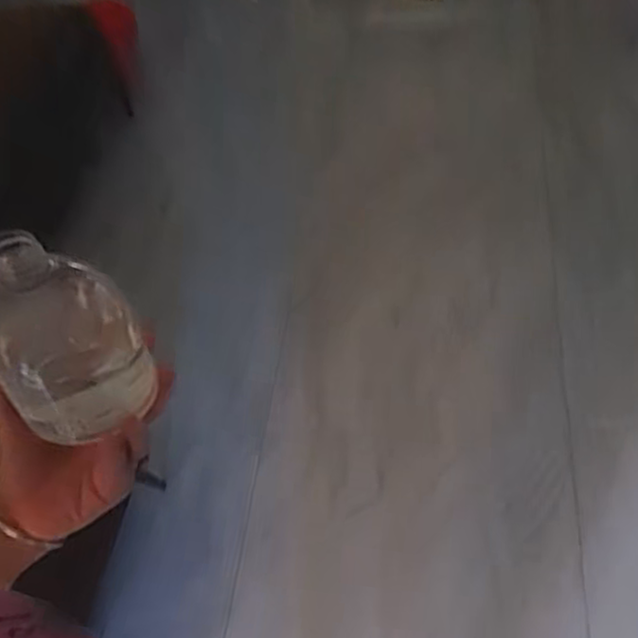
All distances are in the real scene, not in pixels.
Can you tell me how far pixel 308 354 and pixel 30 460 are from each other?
1366 mm

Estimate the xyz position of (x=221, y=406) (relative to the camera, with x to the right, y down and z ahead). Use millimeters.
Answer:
(-233, 227, 1785)

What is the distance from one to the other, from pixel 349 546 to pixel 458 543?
23.7 cm

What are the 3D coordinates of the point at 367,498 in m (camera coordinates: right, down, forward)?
(0.111, 0.405, 1.521)

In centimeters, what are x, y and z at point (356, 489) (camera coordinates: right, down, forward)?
(8.7, 39.0, 154.2)

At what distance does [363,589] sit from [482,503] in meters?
0.313

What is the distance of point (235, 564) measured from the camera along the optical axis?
148.8 cm

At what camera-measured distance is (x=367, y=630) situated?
1.349 meters

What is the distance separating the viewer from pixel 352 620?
4.491 ft

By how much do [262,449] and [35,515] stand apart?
1.212 meters

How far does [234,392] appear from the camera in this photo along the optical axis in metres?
1.817

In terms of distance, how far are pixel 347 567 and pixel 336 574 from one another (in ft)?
0.090

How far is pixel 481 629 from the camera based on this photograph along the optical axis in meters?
1.299

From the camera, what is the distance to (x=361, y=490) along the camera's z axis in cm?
153.7

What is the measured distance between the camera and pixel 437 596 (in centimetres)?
136.4

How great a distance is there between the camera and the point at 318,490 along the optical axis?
1569mm

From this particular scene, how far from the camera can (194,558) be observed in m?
1.496

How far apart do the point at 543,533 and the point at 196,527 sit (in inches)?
29.75
